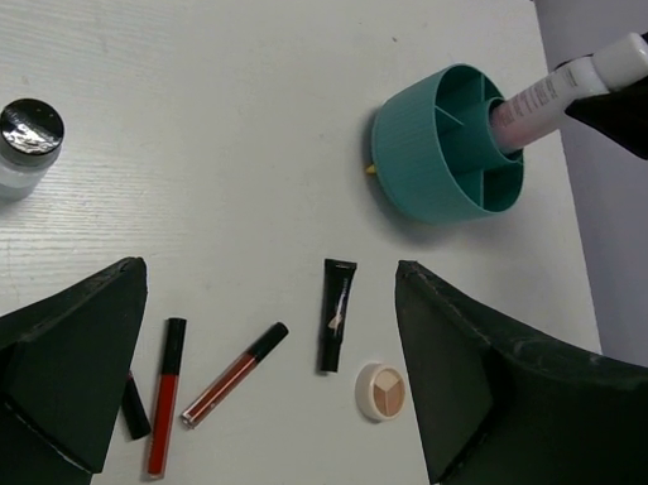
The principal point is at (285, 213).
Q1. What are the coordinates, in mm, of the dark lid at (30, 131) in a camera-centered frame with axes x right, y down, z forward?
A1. [-124, -39, 239]

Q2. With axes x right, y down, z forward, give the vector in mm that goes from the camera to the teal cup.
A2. [136, -38, 430]

